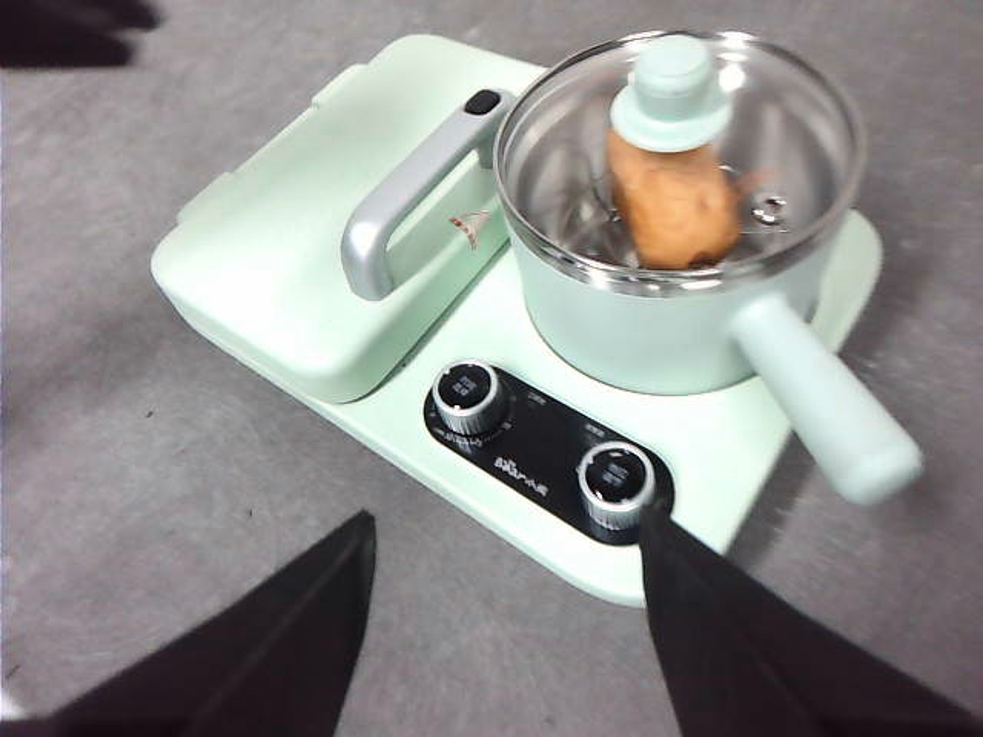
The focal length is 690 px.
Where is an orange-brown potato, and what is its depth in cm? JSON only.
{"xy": [673, 198], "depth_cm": 30.0}
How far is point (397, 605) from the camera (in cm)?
35.3
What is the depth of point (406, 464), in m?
0.34
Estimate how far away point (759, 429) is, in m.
0.32
